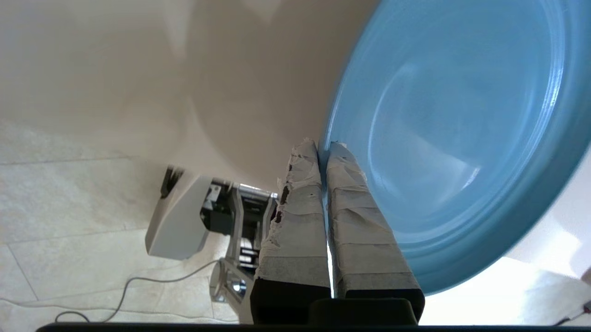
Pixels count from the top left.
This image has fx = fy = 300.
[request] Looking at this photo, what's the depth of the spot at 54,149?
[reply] About 103.2 centimeters
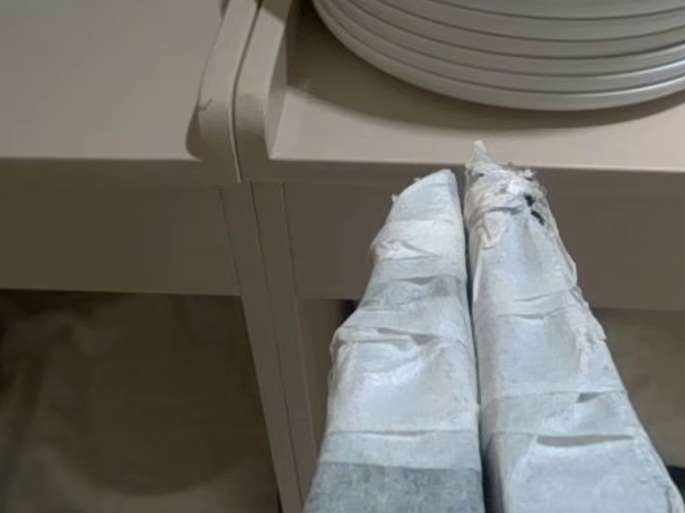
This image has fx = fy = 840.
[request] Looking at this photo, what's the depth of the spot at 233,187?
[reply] About 37.7 centimeters
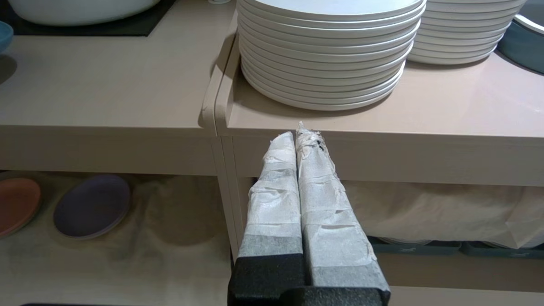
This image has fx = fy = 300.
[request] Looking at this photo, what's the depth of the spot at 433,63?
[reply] About 45.9 centimeters
